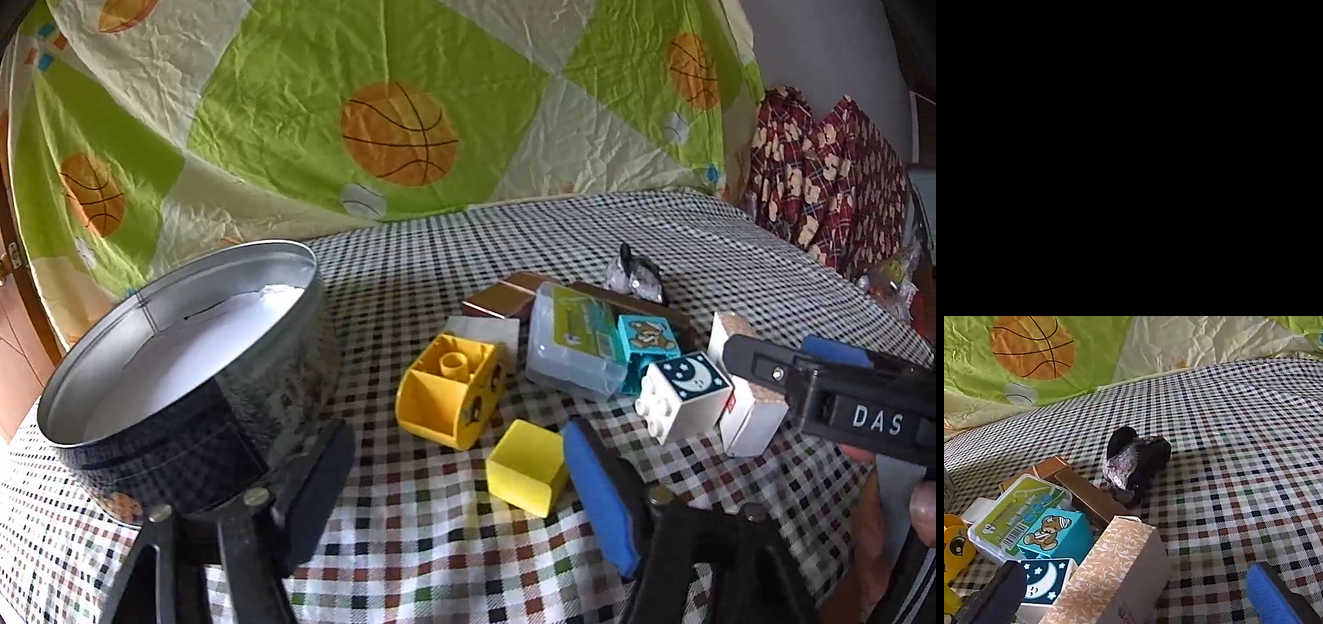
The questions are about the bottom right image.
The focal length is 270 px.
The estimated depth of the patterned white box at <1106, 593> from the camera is four inches.
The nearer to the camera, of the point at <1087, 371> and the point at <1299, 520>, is the point at <1299, 520>.
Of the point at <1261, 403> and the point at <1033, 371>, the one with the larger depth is the point at <1033, 371>.
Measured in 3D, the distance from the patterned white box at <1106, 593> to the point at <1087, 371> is eighteen inches.
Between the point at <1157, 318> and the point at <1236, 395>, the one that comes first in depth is the point at <1236, 395>.
